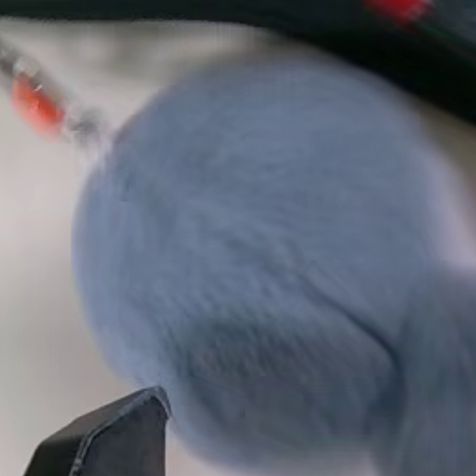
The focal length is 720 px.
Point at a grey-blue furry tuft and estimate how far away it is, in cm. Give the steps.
Position in the image: (269, 278)
Edges: (176, 430), (435, 191)
Apparent size = sqrt((435 - 176)**2 + (430 - 191)**2) = 352 px
Real size ~ 5.2 cm
Distance from the camera = focal length * real size / apparent size = 720 * 5.2 / 352 = 10.6 cm
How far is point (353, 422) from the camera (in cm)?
9.9
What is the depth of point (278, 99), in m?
0.108
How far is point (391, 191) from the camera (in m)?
0.101
